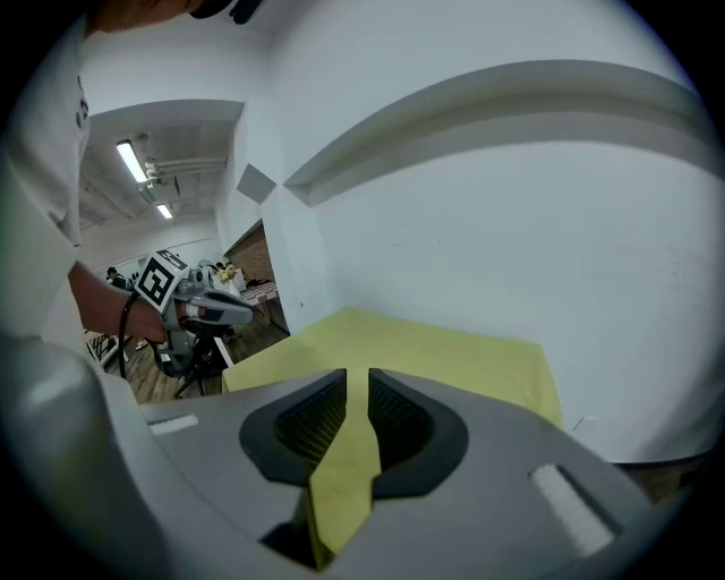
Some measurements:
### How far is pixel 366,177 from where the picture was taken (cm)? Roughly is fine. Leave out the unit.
66

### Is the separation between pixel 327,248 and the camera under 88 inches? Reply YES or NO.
YES

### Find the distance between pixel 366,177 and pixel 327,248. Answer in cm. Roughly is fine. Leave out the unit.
46

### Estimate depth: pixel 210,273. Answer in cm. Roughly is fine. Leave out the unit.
173

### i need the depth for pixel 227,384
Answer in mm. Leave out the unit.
394

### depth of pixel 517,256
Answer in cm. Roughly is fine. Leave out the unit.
39

